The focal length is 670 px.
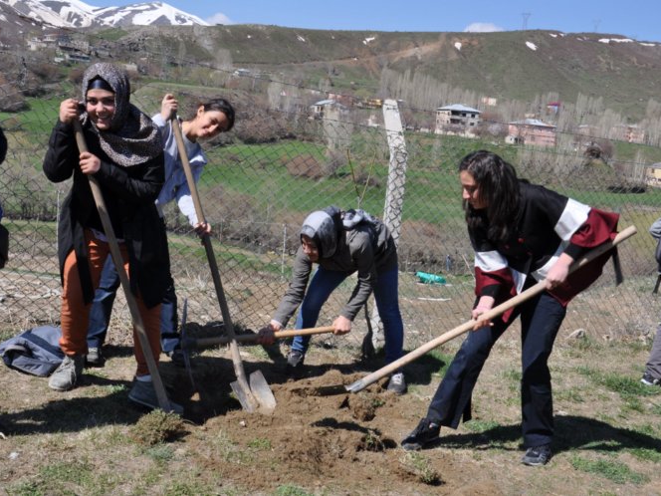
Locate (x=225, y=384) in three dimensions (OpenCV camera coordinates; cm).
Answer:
(-71, 92, 451)

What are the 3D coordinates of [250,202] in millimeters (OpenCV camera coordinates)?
(-1479, -837, 12378)

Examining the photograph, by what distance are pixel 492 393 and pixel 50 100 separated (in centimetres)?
428

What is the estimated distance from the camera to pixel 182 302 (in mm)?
5783

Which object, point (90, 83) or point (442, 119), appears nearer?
point (90, 83)

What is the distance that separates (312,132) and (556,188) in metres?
5.02

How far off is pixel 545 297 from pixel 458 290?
29.6 feet

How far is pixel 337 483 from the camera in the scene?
336 centimetres

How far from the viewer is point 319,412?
4.15m

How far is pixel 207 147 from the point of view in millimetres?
7218

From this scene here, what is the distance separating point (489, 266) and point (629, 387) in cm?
249

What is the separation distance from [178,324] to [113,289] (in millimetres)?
1070

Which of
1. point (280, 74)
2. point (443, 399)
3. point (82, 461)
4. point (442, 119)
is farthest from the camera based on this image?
point (280, 74)

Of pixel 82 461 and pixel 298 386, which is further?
pixel 298 386

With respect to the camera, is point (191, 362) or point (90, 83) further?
point (191, 362)

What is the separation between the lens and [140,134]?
3.55 m

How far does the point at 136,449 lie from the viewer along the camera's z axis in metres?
3.42

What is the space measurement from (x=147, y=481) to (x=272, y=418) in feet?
3.11

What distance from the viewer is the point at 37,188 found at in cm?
1236

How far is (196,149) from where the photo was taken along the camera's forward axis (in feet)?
14.1

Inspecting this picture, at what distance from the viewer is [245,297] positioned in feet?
24.4

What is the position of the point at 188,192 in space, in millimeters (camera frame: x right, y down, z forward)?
(-907, -353, 4293)

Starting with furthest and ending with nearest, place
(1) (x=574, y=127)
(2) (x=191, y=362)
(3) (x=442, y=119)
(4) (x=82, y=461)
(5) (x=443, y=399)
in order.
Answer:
(1) (x=574, y=127)
(3) (x=442, y=119)
(2) (x=191, y=362)
(5) (x=443, y=399)
(4) (x=82, y=461)
